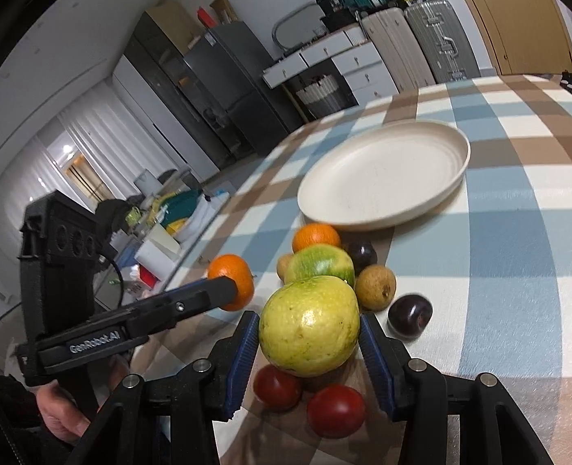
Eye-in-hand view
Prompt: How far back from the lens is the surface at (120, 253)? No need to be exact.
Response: 121 cm

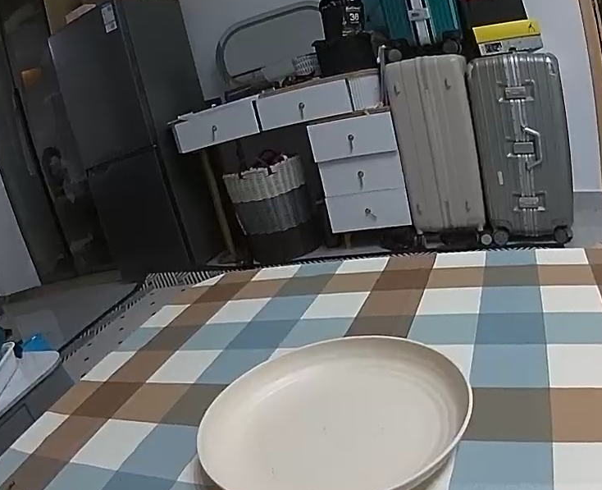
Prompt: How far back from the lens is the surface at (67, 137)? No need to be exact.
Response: 317 cm

